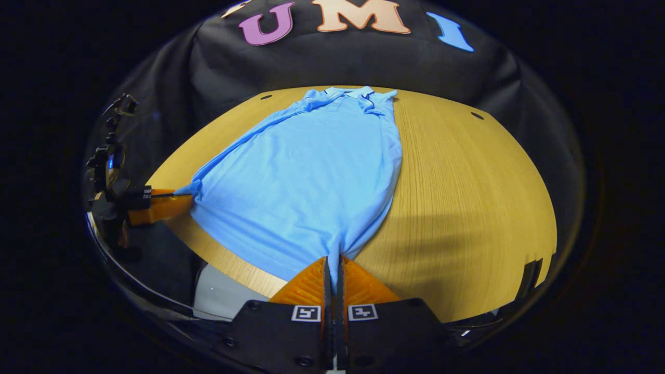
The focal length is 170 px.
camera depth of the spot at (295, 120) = 14 inches.
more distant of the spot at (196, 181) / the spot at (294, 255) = The spot at (196, 181).
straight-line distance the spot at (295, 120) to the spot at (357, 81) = 17 inches.
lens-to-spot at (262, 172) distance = 9 inches.
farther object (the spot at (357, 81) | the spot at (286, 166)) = The spot at (357, 81).
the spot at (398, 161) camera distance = 9 inches.
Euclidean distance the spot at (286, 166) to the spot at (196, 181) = 7 inches.
